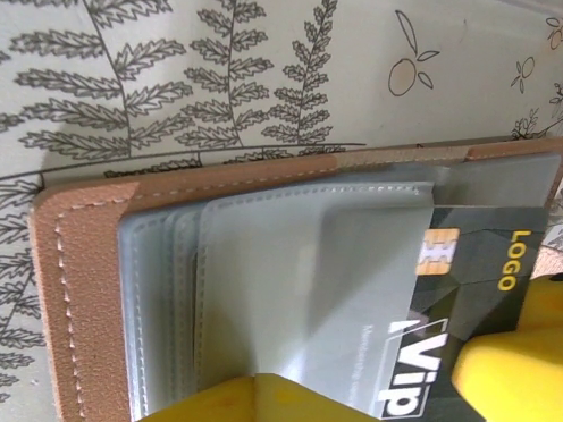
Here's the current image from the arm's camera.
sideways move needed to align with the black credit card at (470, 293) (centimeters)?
5.1 cm right

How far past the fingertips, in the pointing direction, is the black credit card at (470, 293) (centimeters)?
About 1.9 cm

